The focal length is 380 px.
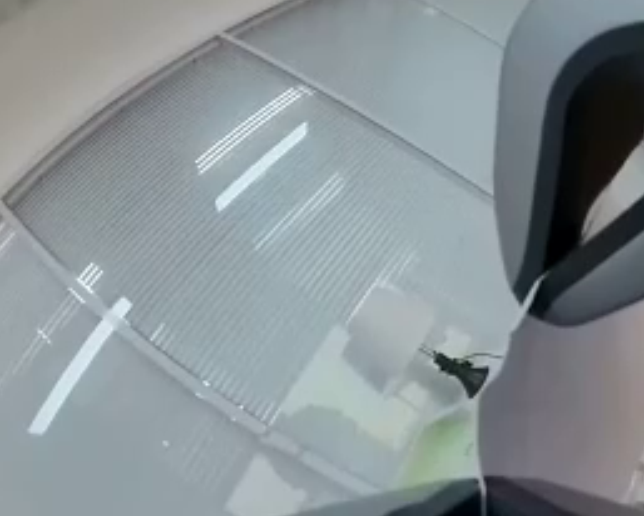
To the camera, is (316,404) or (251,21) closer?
(316,404)

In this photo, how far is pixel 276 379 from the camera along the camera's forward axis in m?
0.913

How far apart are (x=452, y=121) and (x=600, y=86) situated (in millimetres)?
1312

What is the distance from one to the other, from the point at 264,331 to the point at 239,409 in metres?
0.192

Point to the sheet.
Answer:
(597, 392)

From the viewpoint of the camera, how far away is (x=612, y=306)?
0.268ft

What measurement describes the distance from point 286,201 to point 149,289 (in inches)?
16.68

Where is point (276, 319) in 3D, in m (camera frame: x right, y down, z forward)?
(-0.114, 0.150, 0.976)

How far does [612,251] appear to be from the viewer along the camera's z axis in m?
0.078

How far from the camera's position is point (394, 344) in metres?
0.738

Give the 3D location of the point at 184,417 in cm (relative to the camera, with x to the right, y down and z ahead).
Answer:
(-33.3, 35.1, 87.6)

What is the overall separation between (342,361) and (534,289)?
2.833 ft

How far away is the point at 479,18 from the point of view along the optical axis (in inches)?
63.58

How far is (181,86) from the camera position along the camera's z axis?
1.299 meters

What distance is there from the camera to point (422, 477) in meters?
0.736

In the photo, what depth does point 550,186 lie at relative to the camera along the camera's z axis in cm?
9.3

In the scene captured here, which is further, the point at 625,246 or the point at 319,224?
the point at 319,224

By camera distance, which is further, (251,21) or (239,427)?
(251,21)
